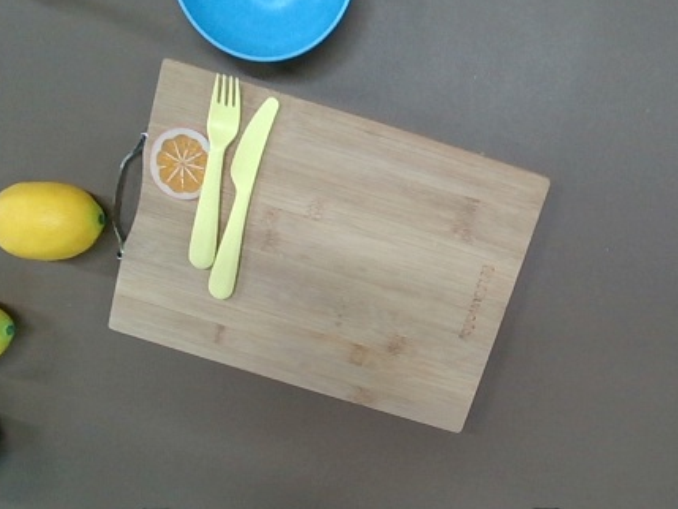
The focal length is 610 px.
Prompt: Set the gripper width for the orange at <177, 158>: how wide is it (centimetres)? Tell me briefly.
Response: The true width of the orange at <177, 158> is 4.7 cm.

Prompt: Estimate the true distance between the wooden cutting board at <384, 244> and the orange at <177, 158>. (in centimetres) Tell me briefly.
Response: From the wooden cutting board at <384, 244> to the orange at <177, 158> it is 18.4 cm.

